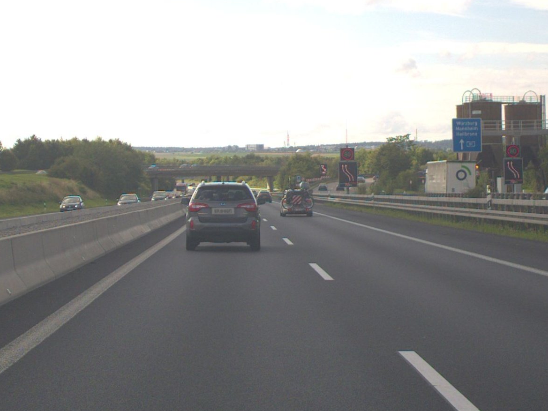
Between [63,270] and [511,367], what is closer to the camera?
[511,367]

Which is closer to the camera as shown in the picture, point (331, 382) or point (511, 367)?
point (331, 382)

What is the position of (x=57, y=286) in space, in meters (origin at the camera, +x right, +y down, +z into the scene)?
(-3.29, 1.22, 24.36)

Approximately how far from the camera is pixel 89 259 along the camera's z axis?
99.1ft

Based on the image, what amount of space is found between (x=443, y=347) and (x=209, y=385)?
12.2 feet

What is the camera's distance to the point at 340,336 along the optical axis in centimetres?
1668

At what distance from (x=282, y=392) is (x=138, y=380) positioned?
136cm

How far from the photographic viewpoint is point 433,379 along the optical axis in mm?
12982

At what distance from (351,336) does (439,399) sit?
5.03 metres

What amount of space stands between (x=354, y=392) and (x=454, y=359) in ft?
8.69

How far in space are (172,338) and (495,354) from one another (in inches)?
135

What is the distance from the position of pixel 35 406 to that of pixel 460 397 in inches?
121

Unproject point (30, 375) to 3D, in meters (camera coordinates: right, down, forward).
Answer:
(-1.99, 1.38, 13.10)

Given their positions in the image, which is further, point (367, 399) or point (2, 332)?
point (2, 332)

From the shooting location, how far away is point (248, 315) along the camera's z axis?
1926 centimetres

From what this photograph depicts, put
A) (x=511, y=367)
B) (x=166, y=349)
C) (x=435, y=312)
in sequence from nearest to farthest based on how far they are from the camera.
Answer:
(x=511, y=367), (x=166, y=349), (x=435, y=312)

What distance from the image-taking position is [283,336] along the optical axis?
16.6 m

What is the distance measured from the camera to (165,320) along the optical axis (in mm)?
18388

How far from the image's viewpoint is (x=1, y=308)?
63.4ft

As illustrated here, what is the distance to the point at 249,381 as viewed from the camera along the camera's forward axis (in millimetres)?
12678

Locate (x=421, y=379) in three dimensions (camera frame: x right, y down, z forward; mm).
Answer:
(1193, 1394, 12985)

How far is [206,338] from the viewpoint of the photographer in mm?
16228

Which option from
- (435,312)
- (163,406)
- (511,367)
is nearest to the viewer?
(163,406)
